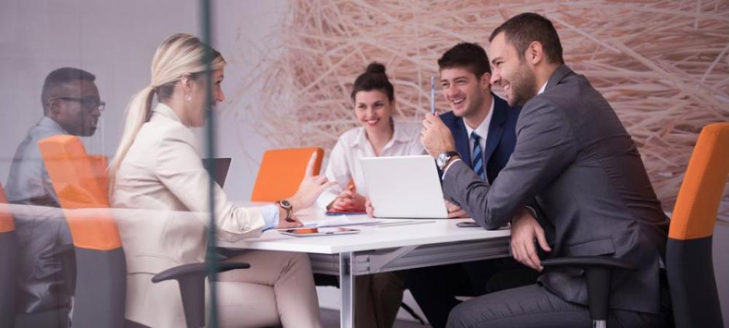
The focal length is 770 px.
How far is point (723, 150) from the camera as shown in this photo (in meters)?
2.06

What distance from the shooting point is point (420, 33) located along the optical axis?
5094mm

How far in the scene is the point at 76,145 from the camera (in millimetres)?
1010

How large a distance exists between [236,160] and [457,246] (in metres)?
1.39

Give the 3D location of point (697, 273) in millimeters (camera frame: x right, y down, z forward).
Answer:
(915, 302, 2111)

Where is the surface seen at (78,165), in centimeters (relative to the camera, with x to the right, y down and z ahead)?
(-38, 0, 102)

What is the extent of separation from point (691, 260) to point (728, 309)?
198 cm

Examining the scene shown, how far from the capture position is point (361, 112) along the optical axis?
399 cm

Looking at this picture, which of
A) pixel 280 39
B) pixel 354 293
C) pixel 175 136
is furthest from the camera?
pixel 280 39

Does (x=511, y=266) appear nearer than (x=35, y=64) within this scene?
No

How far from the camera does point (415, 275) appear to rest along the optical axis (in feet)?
10.9

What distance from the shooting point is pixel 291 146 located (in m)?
5.91

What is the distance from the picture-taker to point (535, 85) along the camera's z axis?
99.7 inches

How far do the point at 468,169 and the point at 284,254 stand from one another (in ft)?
2.14

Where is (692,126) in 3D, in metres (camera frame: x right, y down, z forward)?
(1.66, -0.19, 3.89)

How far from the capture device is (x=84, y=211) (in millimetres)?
1079

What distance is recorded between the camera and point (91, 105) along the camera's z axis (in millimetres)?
986

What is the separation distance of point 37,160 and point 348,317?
44.2 inches

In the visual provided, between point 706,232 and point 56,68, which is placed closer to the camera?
point 56,68

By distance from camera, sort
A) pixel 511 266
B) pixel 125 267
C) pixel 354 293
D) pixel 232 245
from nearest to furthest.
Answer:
pixel 125 267 < pixel 232 245 < pixel 354 293 < pixel 511 266

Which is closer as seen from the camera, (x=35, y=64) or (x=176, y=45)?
(x=176, y=45)

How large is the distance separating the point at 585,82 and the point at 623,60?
1929mm

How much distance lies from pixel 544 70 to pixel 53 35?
181cm
